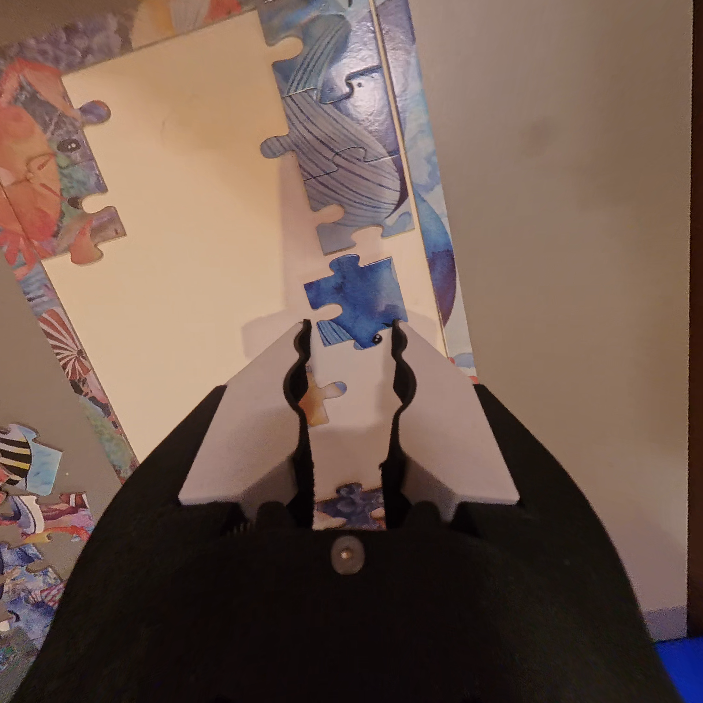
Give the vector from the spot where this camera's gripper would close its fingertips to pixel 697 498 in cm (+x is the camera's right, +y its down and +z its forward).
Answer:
(21.0, 10.5, 2.7)

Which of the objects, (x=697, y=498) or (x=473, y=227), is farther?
(x=697, y=498)

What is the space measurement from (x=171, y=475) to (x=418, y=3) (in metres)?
0.197

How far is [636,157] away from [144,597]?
22.8 centimetres

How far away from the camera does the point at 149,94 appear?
5.21 inches

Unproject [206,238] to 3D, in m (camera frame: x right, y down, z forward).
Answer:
(-0.072, -0.056, 0.146)

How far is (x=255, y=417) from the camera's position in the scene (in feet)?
0.264

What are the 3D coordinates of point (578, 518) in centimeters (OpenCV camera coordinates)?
(4.5, 3.3, 5.9)

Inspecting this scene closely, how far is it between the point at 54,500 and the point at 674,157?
380 millimetres

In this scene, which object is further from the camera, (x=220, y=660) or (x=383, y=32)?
(x=383, y=32)

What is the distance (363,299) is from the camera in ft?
0.502

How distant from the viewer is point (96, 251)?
147mm

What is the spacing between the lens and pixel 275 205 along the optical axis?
0.143m

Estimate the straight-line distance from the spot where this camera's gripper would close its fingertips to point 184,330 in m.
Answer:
0.089

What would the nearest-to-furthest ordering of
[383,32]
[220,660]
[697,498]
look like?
[220,660]
[383,32]
[697,498]

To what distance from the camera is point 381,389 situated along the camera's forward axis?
16.4cm

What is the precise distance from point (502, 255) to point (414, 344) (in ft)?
0.255

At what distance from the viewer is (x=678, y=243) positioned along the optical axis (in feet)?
0.479

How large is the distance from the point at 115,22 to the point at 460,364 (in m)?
0.220

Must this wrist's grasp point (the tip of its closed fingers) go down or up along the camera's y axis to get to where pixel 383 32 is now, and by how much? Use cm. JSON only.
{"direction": "up", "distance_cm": 12.2}

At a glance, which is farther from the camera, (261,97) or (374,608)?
(261,97)

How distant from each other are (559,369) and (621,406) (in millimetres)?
44

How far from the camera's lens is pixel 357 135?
0.136 m

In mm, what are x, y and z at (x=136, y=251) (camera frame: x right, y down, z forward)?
(-108, -50, 148)

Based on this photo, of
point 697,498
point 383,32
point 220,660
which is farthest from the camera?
point 697,498

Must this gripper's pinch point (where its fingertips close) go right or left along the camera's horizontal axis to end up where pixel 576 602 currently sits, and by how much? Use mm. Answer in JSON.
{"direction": "right", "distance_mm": 35}

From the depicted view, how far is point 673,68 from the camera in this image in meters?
0.129
